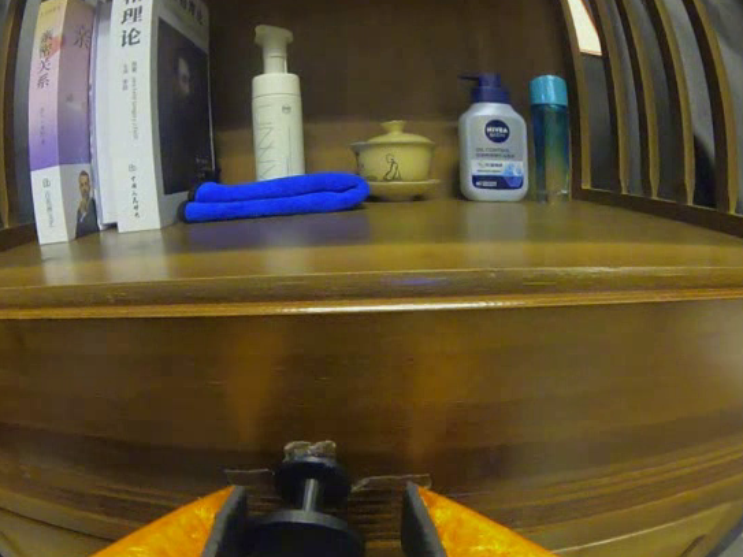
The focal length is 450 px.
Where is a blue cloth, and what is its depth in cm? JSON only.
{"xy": [275, 196], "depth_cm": 30.8}
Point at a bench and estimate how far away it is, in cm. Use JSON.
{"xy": [353, 267], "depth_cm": 14.2}
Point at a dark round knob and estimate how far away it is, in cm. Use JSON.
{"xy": [305, 519], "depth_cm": 11.9}
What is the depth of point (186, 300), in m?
0.139
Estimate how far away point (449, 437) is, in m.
0.145
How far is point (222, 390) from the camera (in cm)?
14.3
